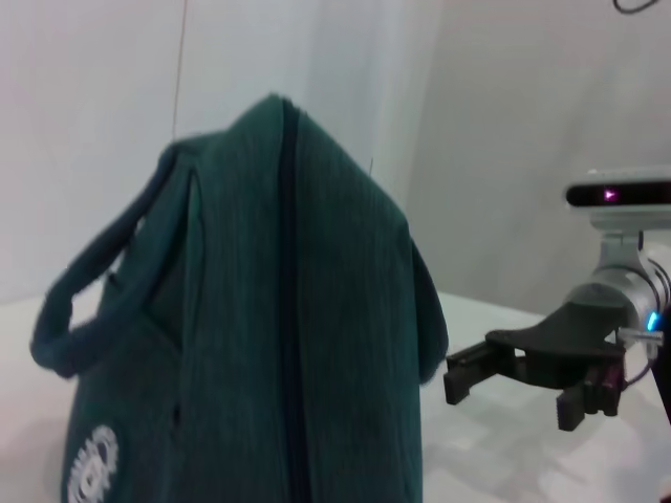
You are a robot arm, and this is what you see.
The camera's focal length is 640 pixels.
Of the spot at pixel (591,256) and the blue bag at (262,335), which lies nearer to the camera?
The blue bag at (262,335).

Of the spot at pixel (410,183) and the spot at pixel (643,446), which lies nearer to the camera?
The spot at pixel (643,446).

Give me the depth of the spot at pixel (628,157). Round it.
Roughly 1.5m.

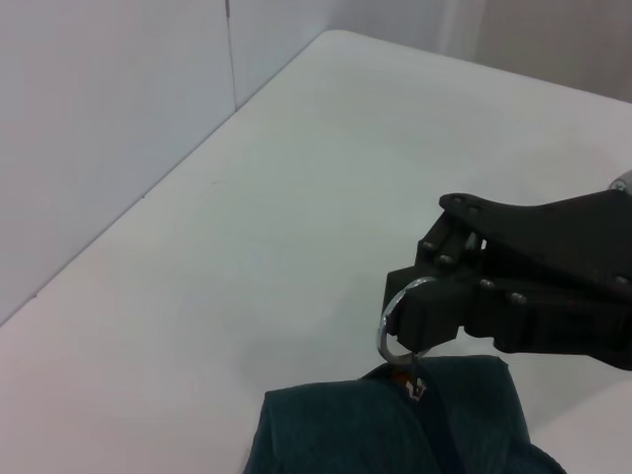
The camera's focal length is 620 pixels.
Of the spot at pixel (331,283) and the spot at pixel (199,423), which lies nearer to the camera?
The spot at pixel (199,423).

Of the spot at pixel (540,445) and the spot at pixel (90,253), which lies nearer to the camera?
The spot at pixel (540,445).

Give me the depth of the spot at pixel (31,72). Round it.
Roughly 0.4m.

